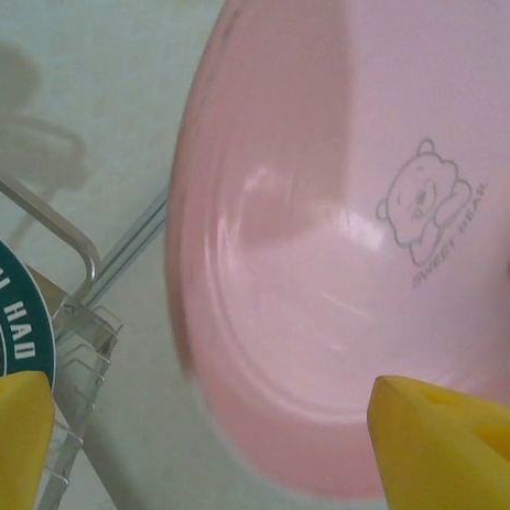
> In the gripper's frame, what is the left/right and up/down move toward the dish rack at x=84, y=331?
Left: 119 millimeters / down: 180 millimeters.
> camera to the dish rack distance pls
400 millimeters.
